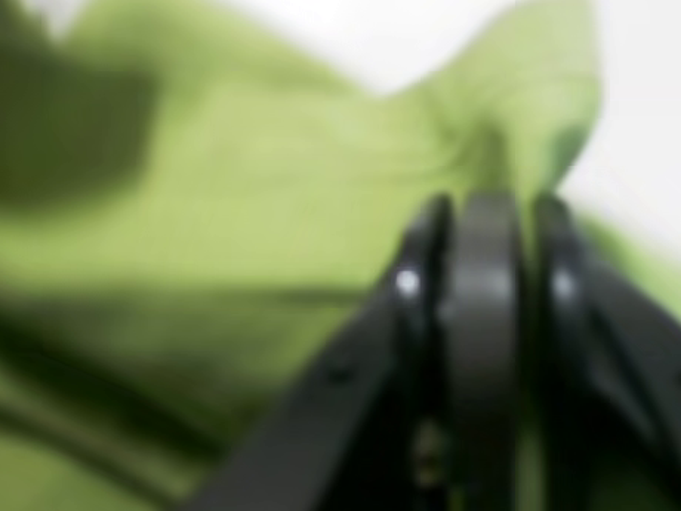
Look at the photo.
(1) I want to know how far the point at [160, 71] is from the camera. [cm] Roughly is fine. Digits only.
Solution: 15
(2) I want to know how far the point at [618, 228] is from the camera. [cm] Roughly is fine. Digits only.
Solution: 17
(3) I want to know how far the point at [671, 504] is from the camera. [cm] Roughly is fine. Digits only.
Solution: 7
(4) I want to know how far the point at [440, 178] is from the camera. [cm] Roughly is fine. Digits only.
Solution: 15
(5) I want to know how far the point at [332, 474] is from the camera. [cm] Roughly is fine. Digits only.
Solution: 7
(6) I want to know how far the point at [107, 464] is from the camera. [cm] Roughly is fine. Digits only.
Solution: 16
